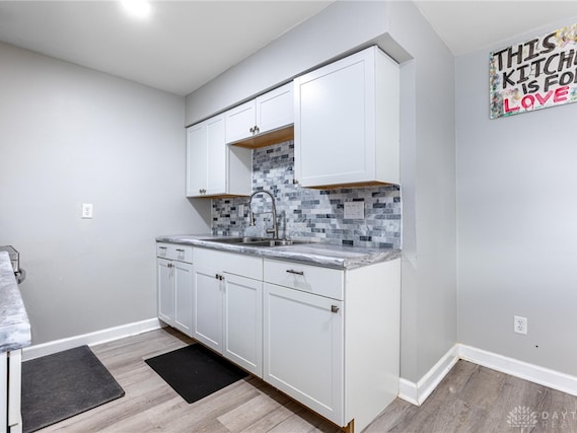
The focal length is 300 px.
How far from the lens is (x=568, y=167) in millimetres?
1843

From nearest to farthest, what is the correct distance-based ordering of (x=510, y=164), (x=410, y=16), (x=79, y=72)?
(x=410, y=16) → (x=510, y=164) → (x=79, y=72)

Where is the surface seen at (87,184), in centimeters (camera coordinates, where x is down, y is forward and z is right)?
(-28, 262, -171)

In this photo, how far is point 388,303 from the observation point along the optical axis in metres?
1.72

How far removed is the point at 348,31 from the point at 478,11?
0.84 metres

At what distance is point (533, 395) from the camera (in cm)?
178

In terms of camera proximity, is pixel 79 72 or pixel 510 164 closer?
pixel 510 164

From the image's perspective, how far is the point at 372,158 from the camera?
1.64 meters

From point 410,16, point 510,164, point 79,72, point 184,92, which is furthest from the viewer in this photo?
point 184,92

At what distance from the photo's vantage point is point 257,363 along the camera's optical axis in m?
1.86

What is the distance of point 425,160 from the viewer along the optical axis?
186 cm

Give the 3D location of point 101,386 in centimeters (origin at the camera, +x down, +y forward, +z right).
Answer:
(108, 196, -118)

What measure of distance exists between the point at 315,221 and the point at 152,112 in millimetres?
2002

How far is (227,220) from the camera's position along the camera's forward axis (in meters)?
3.24

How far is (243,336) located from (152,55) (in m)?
2.24

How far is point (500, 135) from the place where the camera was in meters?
2.10

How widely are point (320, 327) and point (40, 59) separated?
2.88 metres

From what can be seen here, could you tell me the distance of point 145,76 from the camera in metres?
2.79

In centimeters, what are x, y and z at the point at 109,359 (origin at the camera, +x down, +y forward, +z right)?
(108, 233, -136)

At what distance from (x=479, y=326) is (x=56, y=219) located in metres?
3.36

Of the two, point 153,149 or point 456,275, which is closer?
point 456,275

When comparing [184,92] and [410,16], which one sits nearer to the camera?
[410,16]

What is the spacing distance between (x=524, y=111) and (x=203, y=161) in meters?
2.62
